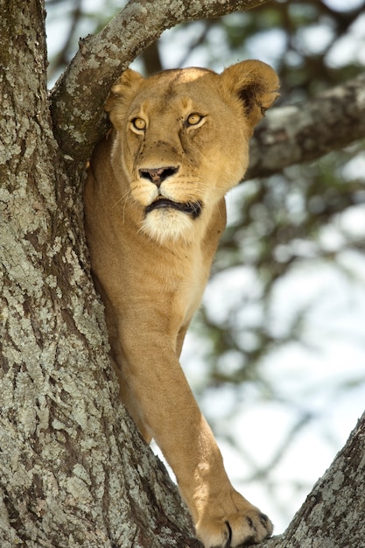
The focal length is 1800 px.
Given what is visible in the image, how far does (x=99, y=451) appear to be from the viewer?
630 cm

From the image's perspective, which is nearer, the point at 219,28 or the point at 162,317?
the point at 162,317

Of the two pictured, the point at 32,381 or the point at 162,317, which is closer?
the point at 32,381

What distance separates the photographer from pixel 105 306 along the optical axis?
7.55 m

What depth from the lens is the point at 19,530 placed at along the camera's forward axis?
6.04m

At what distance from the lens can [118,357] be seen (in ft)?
24.9

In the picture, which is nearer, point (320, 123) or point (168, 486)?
point (168, 486)

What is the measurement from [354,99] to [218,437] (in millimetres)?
5070

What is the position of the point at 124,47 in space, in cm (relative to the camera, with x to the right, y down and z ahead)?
(-21, -81, 646)

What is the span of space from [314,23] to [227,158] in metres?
5.21

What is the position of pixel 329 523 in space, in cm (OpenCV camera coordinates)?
(43, 73, 527)

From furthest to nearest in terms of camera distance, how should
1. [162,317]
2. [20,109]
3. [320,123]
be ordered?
[320,123]
[162,317]
[20,109]

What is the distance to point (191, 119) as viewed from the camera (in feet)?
25.1

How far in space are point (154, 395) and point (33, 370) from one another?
126 centimetres

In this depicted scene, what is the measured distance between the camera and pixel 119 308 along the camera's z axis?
24.5ft

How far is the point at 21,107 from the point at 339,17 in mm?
7005

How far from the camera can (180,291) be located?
7695 mm

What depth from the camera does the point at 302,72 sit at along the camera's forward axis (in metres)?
13.3

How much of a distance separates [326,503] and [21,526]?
3.93 feet

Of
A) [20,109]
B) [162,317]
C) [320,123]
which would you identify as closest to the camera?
[20,109]

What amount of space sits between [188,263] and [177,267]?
0.12 metres

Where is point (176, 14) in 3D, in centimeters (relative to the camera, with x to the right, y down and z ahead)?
(-2, -90, 623)

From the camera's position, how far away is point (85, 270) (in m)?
6.78
